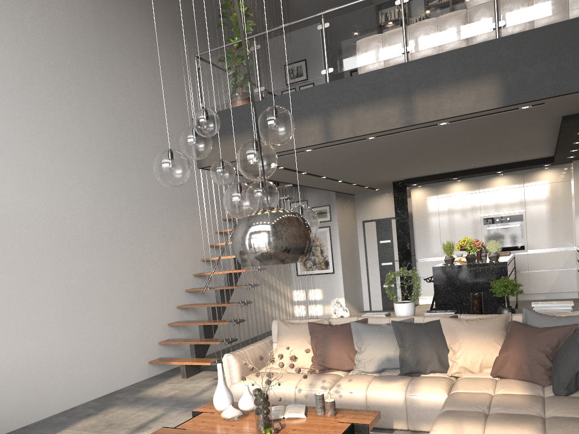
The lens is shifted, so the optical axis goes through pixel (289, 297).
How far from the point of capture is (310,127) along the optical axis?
17.4 ft

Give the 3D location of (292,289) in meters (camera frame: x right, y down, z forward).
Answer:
(0.07, -0.19, 10.83)

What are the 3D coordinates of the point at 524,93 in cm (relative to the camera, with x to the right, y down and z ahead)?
(208, -181, 439)

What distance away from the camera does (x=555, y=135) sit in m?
6.17

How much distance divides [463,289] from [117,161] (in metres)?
4.78

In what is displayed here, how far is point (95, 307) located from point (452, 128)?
15.0 feet

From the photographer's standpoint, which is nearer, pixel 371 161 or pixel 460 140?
pixel 460 140

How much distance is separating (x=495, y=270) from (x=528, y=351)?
2646mm

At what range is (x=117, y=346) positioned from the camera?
632cm

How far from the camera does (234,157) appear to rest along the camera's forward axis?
228 inches

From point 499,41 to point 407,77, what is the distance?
0.84 m

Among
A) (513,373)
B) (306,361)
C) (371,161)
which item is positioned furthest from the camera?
(371,161)

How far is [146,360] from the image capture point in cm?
677

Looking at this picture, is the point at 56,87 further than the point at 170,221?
No

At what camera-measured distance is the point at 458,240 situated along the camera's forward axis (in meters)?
9.29

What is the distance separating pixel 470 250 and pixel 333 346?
2766 millimetres

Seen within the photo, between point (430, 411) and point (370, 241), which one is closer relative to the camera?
point (430, 411)

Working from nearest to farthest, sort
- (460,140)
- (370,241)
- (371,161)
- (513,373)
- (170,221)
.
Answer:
1. (513,373)
2. (460,140)
3. (371,161)
4. (170,221)
5. (370,241)

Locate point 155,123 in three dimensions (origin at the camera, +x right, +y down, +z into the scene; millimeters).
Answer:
(-1936, -2511, 7136)

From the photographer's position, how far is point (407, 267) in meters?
9.45

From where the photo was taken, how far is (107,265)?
622 centimetres

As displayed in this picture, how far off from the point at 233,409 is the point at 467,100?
3.51m

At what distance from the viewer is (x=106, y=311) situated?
20.3 feet
